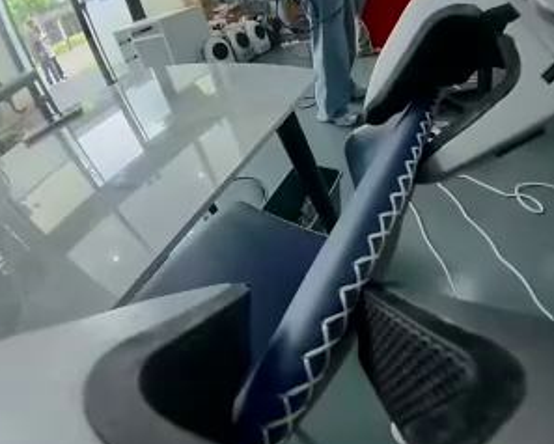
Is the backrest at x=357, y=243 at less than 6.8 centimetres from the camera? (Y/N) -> N.
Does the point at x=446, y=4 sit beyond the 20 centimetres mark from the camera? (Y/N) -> N.
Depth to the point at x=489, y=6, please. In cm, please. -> 8.6 centimetres.
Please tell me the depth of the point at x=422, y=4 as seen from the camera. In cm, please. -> 11.1 centimetres.
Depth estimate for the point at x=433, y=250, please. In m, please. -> 0.970 metres.
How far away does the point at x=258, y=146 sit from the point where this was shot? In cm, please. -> 34.1 centimetres.
